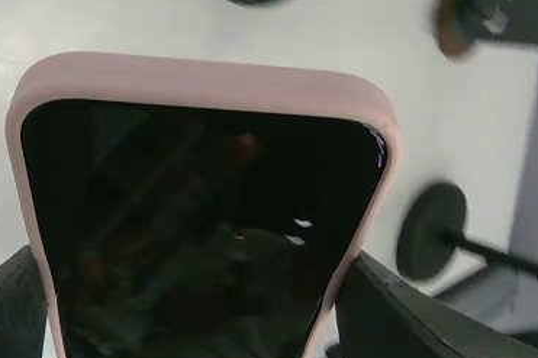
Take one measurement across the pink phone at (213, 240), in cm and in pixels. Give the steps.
Physical size ≈ 7.4 cm
Edges: (26, 226), (357, 252)
Size in pixels = √((357 - 26)² + (252 - 226)²) = 332 px
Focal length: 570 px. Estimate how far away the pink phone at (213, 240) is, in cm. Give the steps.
Depth = focal length · physical size / size in pixels = 570 · 7.4 / 332 = 12.7 cm
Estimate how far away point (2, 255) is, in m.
0.305
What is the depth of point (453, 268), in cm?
68.1
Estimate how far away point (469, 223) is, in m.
0.673
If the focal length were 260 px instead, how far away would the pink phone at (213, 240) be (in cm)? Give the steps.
Depth = focal length · physical size / size in pixels = 260 · 7.4 / 332 = 5.8 cm
